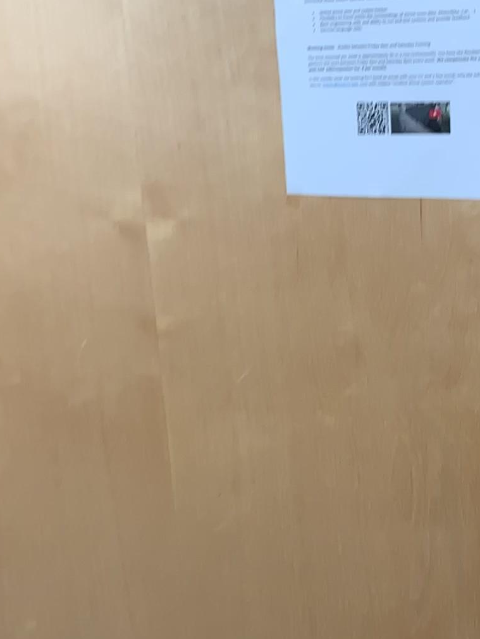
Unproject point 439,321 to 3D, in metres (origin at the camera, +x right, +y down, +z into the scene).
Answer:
(0.17, 0.00, 0.84)

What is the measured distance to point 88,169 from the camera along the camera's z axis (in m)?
0.93

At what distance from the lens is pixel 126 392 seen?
1.00 meters

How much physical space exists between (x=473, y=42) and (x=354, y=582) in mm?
511

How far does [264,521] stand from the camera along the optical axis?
987mm

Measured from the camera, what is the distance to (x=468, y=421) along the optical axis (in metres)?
0.86

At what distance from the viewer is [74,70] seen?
2.96 ft

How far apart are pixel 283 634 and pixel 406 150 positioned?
0.50 m

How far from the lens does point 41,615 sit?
116 cm

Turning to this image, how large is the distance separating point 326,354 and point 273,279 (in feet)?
0.27

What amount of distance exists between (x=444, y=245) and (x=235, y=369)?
0.24 m

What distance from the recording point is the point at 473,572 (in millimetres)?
916

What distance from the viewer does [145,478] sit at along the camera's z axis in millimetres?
1031

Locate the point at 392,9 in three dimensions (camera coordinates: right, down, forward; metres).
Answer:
(0.12, -0.24, 0.76)

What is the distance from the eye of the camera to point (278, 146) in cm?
85

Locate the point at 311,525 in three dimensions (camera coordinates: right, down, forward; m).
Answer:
(0.07, 0.19, 0.97)
